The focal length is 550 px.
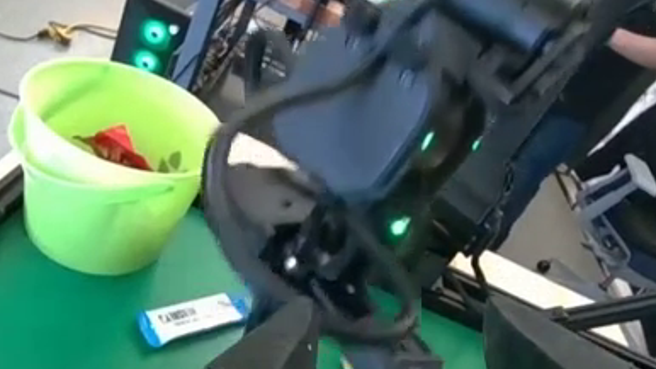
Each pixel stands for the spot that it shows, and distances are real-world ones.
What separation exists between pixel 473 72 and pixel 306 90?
7.4cm

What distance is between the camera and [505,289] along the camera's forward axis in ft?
2.215

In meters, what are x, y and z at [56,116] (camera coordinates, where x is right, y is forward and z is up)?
(-0.213, 0.451, 0.053)

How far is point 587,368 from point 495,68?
18.9 cm

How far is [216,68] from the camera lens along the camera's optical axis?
2.269 m

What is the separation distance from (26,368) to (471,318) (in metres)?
0.422

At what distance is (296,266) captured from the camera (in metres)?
0.257

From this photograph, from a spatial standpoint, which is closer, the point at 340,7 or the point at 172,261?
the point at 172,261

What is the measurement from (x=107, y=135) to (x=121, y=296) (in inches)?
4.89

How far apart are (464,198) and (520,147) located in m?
0.068

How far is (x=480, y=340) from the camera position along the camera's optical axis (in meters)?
0.579

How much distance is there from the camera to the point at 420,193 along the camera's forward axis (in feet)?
0.886

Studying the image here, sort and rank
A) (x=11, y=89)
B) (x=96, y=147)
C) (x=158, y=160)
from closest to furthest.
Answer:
1. (x=96, y=147)
2. (x=158, y=160)
3. (x=11, y=89)

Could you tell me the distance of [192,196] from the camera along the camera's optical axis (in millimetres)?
426

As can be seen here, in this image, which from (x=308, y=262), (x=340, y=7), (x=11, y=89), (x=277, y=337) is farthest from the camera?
(x=11, y=89)

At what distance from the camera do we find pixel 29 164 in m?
0.379

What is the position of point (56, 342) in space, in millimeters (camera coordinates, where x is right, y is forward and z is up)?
(-183, 373, -107)

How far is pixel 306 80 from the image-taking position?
0.730ft

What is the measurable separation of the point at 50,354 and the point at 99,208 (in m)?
0.102

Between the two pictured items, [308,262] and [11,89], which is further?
[11,89]

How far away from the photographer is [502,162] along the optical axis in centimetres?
49.8

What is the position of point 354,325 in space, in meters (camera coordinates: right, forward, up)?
(0.013, 0.257, -0.067)

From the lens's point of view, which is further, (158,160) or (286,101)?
(158,160)
